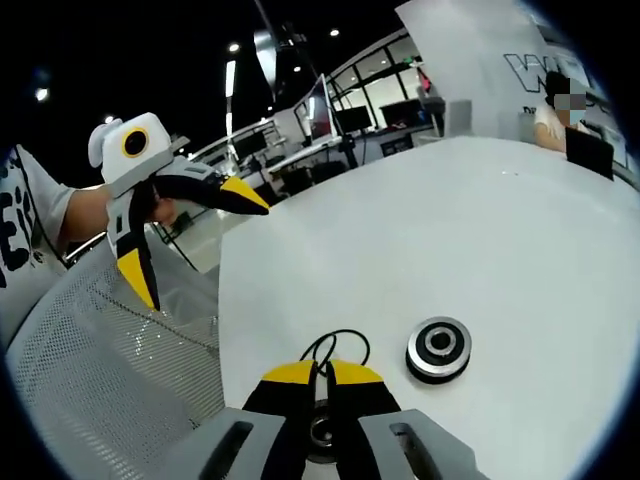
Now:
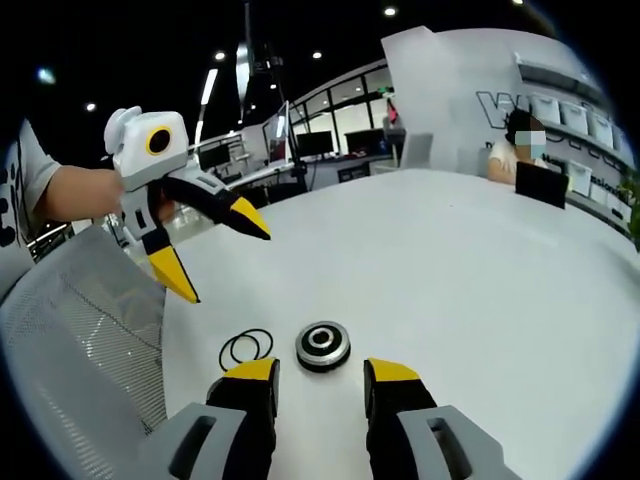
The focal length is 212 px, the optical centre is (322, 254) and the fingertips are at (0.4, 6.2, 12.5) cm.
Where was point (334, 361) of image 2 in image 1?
[452, 372]
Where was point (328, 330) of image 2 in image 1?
[448, 330]
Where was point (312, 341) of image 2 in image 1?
[430, 345]
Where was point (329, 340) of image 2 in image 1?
[451, 345]
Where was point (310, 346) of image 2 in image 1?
[427, 352]
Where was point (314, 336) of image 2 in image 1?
[432, 338]
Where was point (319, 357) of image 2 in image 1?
[436, 367]
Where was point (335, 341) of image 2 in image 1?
[457, 346]
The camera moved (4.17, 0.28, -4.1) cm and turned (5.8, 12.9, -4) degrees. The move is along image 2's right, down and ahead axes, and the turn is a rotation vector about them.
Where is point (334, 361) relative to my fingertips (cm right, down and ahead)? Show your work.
Match in image 1: (452, 372)
Lens distortion: too large to triangulate
Estimated depth ~ 13.8 cm
Right of the camera ~ 0.9 cm
Down from the camera ~ 7.7 cm
Offset = (right, down, depth) - fingertips = (0.9, 7.7, 13.8) - (0.4, 6.2, 12.5) = (0.5, 1.5, 1.3) cm
Between the fingers? maybe
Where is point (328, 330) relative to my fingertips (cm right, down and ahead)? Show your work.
Match in image 1: (448, 330)
Lens distortion: too large to triangulate
Estimated depth ~ 15.8 cm
Right of the camera ~ 0.5 cm
Down from the camera ~ 6.0 cm
Offset = (right, down, depth) - fingertips = (0.5, 6.0, 15.8) - (0.4, 6.2, 12.5) = (0.1, -0.2, 3.3) cm
Between the fingers? no
